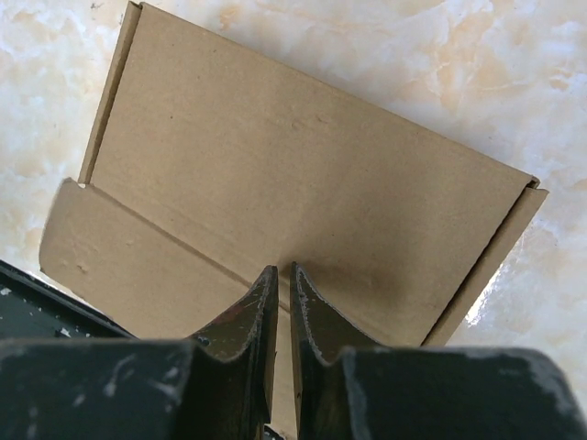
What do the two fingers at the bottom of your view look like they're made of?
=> They look like they're made of black plastic.
Distance of point x=270, y=255 from the lens? Answer in a sentence.
=> I'd say 152 millimetres.
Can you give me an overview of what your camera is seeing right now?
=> I'm looking down at a brown cardboard box with folded flaps, lying on a pale marbled surface with cream and peach patches. My dark gripper fingers reach in from the bottom of the view, over the lower part of the cardboard. A dark strip is also visible at the lower left.
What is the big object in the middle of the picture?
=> It's a brown cardboard box with folded flaps.
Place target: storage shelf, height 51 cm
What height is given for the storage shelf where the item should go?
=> The storage shelf's height is given as 51 cm.
For point x=282, y=140 and point x=32, y=204, which is farther from the camera? Answer in a sentence.
=> The farther one is point x=32, y=204.
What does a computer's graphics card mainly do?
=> It mainly processes and renders the images shown on the screen.
